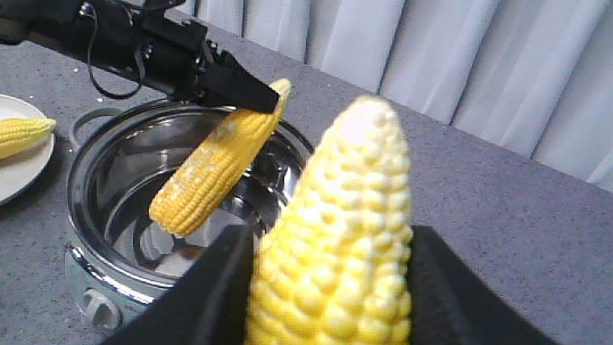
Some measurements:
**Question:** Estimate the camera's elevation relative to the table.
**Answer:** 53.6 cm

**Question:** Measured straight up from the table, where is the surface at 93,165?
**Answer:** 12.5 cm

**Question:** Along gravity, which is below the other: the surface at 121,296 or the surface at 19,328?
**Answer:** the surface at 19,328

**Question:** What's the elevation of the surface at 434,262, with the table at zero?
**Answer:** 45.7 cm

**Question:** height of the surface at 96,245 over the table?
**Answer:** 12.8 cm

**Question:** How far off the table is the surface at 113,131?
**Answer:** 13.0 cm

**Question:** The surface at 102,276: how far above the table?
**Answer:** 11.5 cm

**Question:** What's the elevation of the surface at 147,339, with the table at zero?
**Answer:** 46.1 cm

